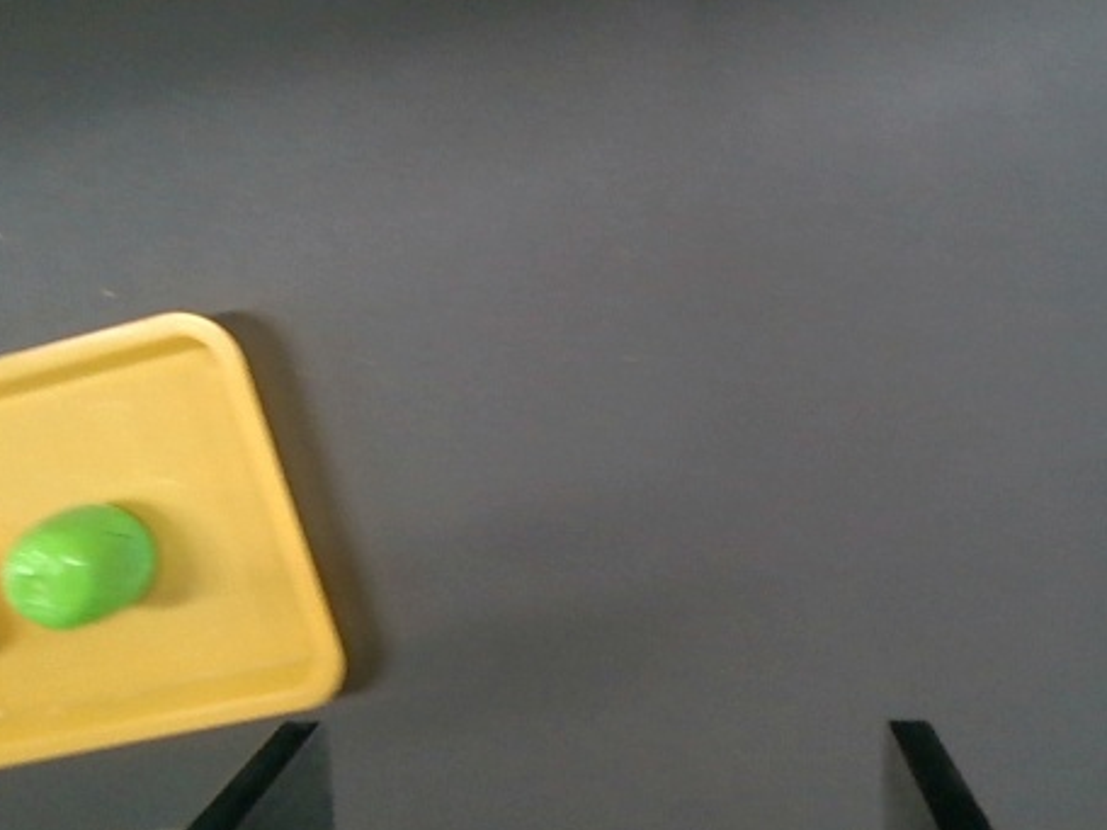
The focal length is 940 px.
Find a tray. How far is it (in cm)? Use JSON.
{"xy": [139, 418], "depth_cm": 59.7}
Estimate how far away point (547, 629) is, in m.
0.609
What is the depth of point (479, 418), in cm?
58.2
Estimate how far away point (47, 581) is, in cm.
54.6
